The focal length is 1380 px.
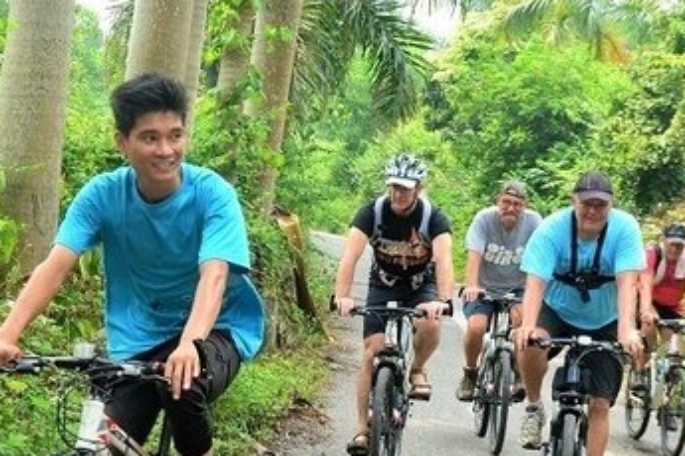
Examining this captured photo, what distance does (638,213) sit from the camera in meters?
27.2

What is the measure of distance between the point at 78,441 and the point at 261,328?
3.54ft

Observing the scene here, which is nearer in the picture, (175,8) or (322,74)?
(175,8)

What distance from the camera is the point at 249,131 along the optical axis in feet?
46.9

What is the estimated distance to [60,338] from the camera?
8.51m

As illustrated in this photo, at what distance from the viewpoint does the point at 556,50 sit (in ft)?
123

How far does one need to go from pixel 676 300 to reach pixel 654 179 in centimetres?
1402

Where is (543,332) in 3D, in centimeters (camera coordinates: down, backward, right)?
(62, -812, 118)

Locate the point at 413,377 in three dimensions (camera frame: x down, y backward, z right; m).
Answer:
(1.10, -10.08, 0.52)

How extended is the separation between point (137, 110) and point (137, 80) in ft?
0.34

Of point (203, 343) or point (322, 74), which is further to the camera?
point (322, 74)

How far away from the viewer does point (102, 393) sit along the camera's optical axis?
4.43 meters

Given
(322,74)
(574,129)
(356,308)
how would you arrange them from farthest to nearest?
(574,129)
(322,74)
(356,308)

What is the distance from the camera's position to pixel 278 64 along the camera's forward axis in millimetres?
16389

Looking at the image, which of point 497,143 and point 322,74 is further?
point 497,143

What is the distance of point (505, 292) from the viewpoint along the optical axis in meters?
11.4

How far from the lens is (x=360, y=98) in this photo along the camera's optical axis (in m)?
65.9

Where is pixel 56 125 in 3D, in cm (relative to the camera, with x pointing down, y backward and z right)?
(-71, -966, -199)

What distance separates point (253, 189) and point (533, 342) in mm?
7042

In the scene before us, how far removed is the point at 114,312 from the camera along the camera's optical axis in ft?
16.7

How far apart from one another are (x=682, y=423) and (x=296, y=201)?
8.42 m

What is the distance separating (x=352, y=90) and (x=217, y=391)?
61168mm

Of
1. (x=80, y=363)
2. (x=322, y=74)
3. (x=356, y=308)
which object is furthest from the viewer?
(x=322, y=74)
